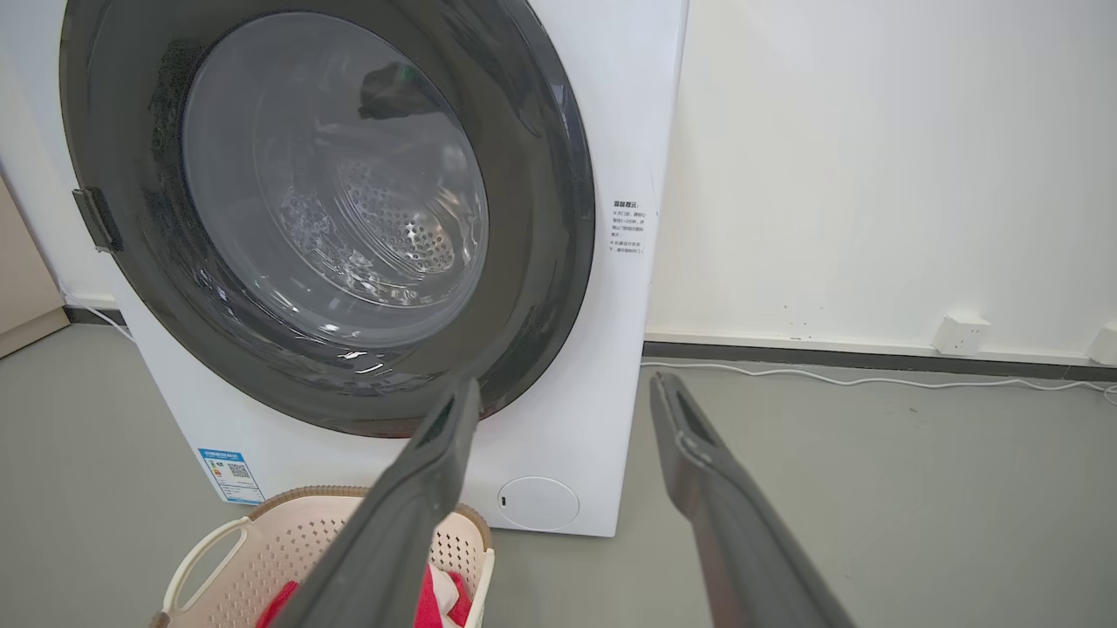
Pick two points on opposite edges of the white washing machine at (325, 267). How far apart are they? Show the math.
Physical size ~ 53.1 cm
Endpoints: (119, 267), (651, 267)
Apparent size = 651 - 119 = 532 px
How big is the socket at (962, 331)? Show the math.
Physical size ~ 9.8 cm
Endpoints: (949, 355), (972, 315)
Apparent size = sqrt((972 - 949)**2 + (355 - 315)**2) = 46 px
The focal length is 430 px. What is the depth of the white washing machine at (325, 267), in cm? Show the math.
Distance from the camera = focal length * physical size / apparent size = 430 * 53.1 / 532 = 42.9 cm
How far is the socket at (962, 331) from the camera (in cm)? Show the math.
Distance from the camera = focal length * physical size / apparent size = 430 * 9.8 / 46 = 91.6 cm
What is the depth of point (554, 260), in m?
0.353
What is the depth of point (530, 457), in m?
0.528
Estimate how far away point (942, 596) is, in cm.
51.6
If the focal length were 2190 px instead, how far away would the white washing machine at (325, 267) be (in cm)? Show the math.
Distance from the camera = focal length * physical size / apparent size = 2190 * 53.1 / 532 = 218.6 cm
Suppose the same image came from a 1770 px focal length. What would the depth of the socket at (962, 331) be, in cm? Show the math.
Distance from the camera = focal length * physical size / apparent size = 1770 * 9.8 / 46 = 377.1 cm
